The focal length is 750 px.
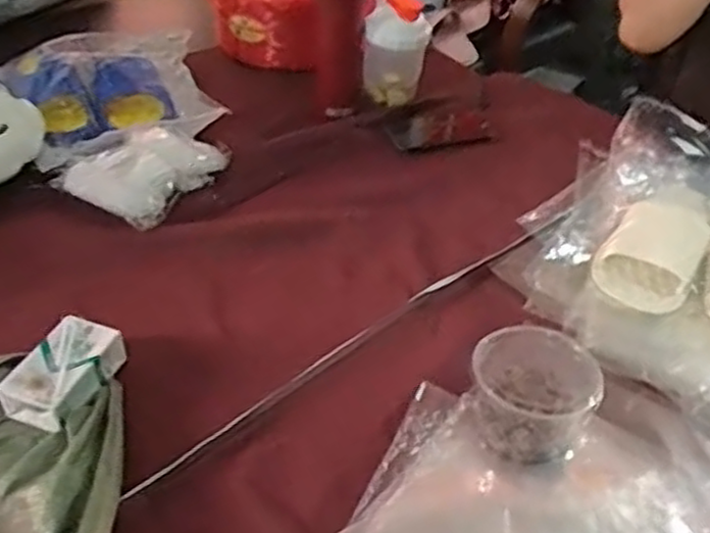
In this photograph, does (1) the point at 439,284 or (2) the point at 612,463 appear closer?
(2) the point at 612,463

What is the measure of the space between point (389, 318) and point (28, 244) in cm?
44.6

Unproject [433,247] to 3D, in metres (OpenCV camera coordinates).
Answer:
(0.093, -0.022, 0.892)

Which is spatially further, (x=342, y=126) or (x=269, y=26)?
(x=269, y=26)

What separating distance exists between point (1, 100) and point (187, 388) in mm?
495

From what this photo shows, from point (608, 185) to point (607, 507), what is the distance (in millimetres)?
487

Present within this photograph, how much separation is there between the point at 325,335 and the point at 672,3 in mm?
651

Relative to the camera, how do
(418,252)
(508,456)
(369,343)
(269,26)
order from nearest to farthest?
(508,456)
(369,343)
(418,252)
(269,26)

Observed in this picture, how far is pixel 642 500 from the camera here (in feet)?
2.14

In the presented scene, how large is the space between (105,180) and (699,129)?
787 mm

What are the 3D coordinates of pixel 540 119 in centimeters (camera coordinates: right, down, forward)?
(27.4, -21.7, 111.1)

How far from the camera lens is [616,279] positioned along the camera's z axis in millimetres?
856

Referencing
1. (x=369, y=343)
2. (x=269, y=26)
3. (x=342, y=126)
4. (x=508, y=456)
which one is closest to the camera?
(x=508, y=456)

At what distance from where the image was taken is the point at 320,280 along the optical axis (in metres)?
0.84

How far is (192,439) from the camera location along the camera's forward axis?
2.220 ft

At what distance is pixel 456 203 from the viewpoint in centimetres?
96.6

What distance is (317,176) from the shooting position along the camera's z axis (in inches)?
39.15

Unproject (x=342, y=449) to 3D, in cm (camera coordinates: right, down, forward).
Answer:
(-1.2, 17.1, 70.1)

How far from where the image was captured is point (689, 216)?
0.90 meters

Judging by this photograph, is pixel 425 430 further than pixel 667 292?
No

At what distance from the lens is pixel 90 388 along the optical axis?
28.25 inches

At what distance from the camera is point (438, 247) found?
35.35 inches

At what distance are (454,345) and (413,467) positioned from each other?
0.15m
